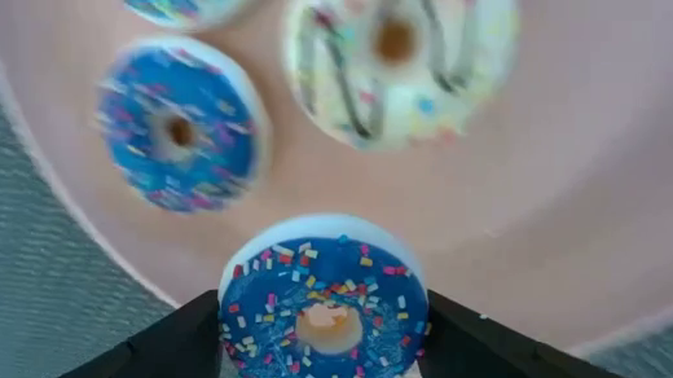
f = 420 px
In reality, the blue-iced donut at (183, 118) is 0.045 m wide.
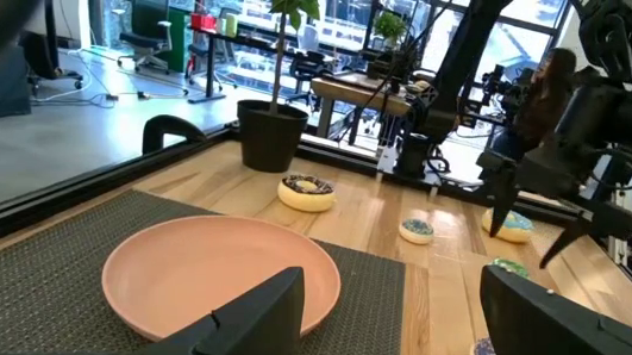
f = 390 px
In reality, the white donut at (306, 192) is 0.079 m wide.
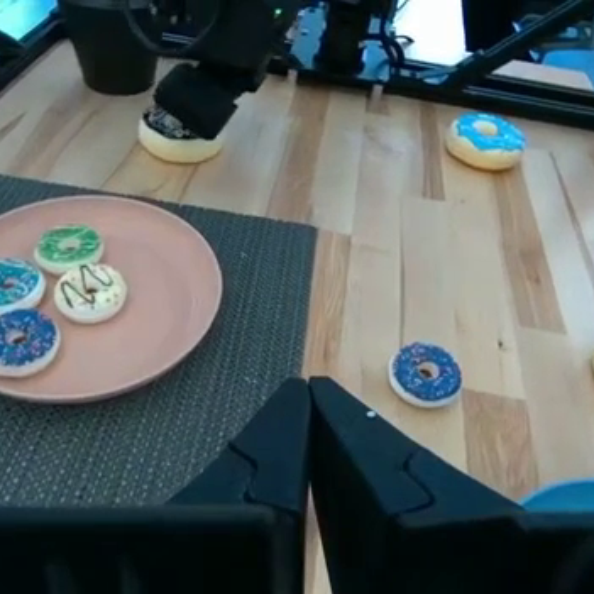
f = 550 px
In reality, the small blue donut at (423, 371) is 0.047 m wide.
